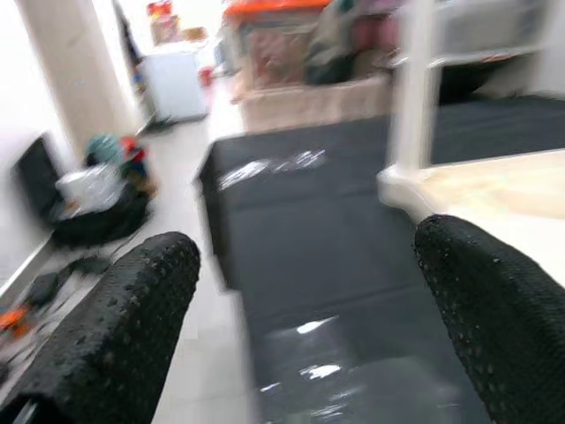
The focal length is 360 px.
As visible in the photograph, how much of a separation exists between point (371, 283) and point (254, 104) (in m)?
1.003

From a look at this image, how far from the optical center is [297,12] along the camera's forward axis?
3.669 ft

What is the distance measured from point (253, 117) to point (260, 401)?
1.103 meters

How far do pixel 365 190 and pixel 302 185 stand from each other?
9.2 cm

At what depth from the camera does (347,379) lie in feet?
0.779

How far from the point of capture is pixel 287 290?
0.324 m

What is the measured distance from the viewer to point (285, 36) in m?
1.147

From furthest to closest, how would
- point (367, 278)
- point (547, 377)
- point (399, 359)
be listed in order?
point (367, 278) → point (399, 359) → point (547, 377)

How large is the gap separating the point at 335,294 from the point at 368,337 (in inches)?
2.13

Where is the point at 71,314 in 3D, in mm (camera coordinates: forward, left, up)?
(63, 38, -18)

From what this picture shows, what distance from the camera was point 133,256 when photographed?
78mm

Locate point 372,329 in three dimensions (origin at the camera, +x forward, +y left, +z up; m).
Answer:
(0.275, -0.067, -0.091)

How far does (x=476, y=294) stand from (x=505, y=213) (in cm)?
36.9

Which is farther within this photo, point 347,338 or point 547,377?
point 347,338

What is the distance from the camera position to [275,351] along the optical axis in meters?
0.263

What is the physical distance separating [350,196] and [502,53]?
2.461 feet

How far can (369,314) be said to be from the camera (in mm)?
290

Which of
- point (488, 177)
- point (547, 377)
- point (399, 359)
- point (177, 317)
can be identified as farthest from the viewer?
point (488, 177)

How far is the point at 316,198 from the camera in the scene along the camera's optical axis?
484 millimetres

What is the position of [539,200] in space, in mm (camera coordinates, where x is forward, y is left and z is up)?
(391, -281, 12)

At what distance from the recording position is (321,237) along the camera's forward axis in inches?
15.60

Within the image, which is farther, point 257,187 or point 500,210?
point 257,187

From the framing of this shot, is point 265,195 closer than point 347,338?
No
